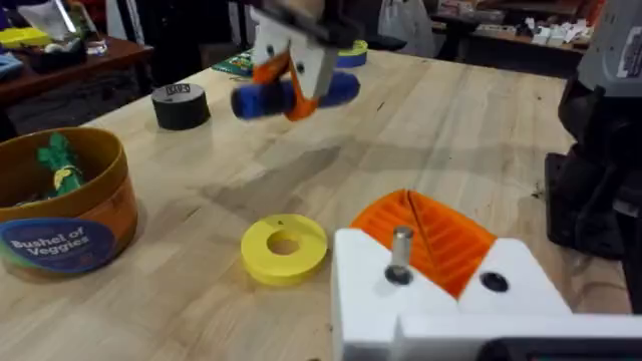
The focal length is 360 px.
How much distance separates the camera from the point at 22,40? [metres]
Roughly 1.304 metres

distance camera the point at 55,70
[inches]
Roughly 44.5 inches

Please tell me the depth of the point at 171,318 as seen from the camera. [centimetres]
Roughly 32.1 centimetres

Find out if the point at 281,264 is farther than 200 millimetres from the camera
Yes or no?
Yes

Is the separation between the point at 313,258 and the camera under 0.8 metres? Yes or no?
Yes

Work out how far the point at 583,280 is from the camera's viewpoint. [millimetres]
Roughly 362 millimetres

